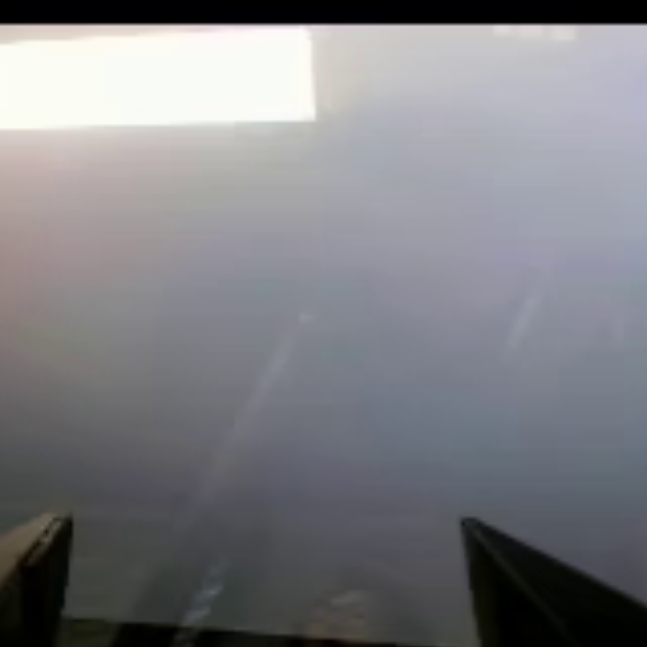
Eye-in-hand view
Relative to the surface at (x=2, y=616), how far back does the surface at (x=588, y=560) sit (m)? Just the number. 0.204
Relative to the surface at (x=30, y=568), how far back does the surface at (x=584, y=560) sit (m)? Just the number. 0.195
Relative to the surface at (x=543, y=584), how far back does the surface at (x=297, y=556) sit (m)? Just the number. 0.220
Where along the depth axis is the surface at (x=394, y=644), counting from the camera (m)? Just the number. 0.368
Say how far the surface at (x=2, y=616) is from the surface at (x=543, y=584). [m] Just the number. 0.079
How far from the surface at (x=30, y=568) is the surface at (x=588, y=560) (m)? Just the number. 0.244
